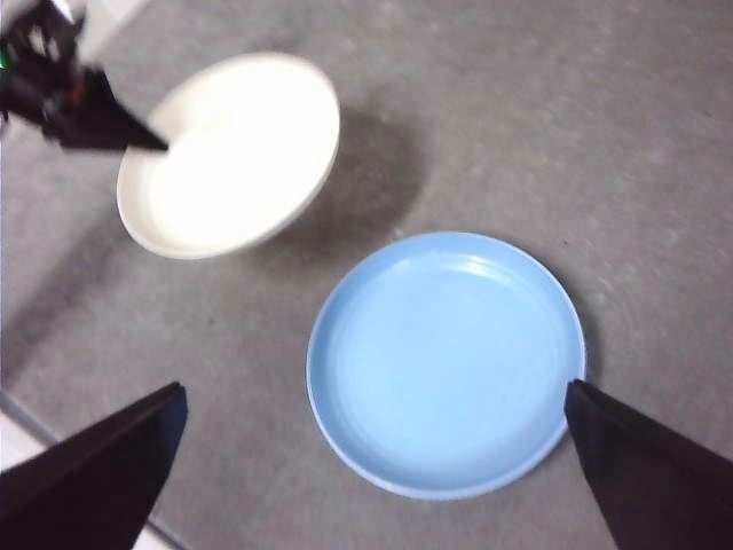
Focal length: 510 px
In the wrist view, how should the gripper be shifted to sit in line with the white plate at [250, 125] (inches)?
left: 4.4 inches, up: 1.1 inches
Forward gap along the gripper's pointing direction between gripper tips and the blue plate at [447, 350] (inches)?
9.4 inches
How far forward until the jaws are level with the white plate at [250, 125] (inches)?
14.9 inches
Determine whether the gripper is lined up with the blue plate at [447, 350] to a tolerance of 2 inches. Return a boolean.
false
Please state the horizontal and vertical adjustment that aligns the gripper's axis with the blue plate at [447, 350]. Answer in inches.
right: 2.1 inches, down: 4.9 inches
